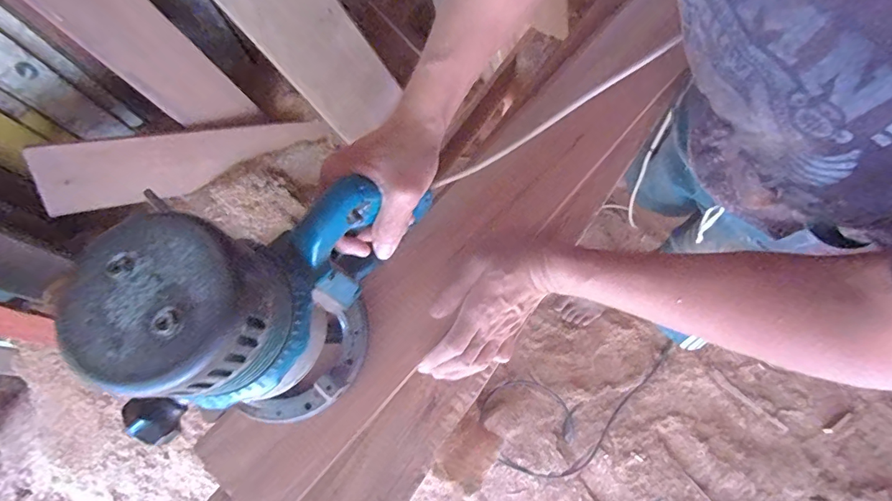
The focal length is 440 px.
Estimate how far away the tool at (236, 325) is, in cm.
33.1
